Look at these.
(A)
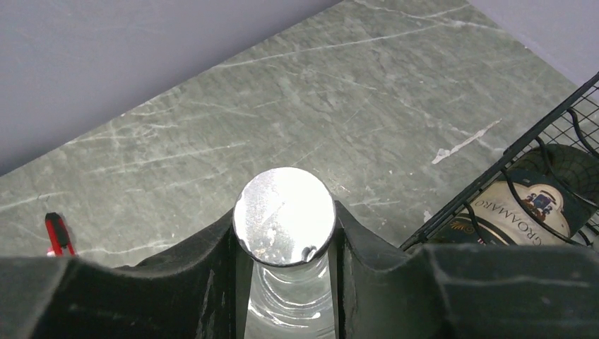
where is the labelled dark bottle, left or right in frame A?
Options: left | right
right

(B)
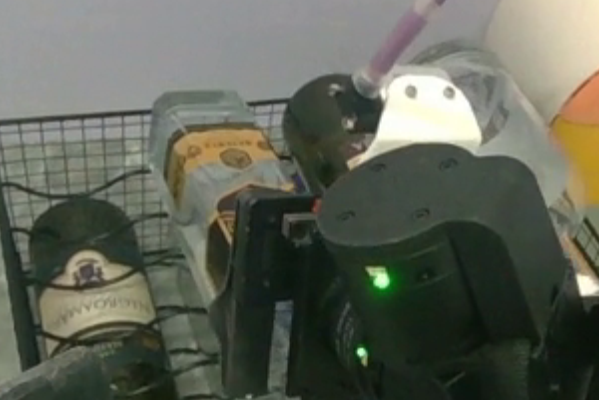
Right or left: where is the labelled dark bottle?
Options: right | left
left

